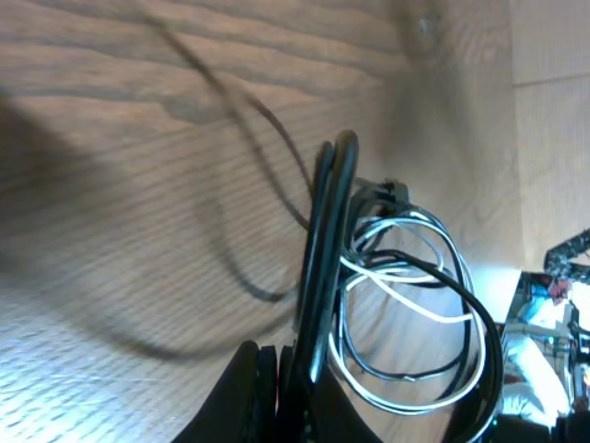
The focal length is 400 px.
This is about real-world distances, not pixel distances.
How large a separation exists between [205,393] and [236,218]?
3.00 inches

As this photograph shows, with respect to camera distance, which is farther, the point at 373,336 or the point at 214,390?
the point at 373,336

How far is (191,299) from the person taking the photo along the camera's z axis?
0.161m

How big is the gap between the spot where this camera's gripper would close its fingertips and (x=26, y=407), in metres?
0.078

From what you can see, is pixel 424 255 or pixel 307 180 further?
pixel 424 255

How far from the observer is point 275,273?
0.670ft

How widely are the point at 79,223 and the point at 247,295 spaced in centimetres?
8.5

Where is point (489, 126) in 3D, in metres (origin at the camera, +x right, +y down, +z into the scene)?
(0.302, -0.148, 0.630)

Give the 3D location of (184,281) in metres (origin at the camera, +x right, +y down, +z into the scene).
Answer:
(-0.044, 0.024, 0.158)

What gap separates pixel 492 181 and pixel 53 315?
0.659 metres

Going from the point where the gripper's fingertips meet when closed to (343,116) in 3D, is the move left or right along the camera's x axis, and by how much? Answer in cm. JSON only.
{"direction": "right", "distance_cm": 3.6}

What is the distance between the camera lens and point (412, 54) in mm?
361

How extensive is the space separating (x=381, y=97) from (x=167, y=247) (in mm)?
220

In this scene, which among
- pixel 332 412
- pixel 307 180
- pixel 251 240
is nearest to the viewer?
pixel 332 412

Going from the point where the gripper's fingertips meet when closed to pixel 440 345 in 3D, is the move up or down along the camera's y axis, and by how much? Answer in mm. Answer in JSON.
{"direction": "down", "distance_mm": 95}

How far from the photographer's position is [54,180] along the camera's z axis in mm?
118

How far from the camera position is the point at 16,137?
4.32 inches

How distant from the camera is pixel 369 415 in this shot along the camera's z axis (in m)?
0.291

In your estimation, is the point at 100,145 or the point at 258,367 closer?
the point at 258,367

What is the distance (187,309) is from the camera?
15.9 cm

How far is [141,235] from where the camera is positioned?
0.142m

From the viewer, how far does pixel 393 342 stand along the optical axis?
12.82 inches

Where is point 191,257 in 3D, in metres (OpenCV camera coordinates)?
(-0.042, 0.015, 0.161)

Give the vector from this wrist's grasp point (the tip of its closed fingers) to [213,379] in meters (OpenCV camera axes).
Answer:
(-0.030, 0.034, 0.075)

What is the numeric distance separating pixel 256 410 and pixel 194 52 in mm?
141

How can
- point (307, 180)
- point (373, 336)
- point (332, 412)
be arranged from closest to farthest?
point (332, 412)
point (307, 180)
point (373, 336)

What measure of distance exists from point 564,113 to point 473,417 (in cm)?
63.3
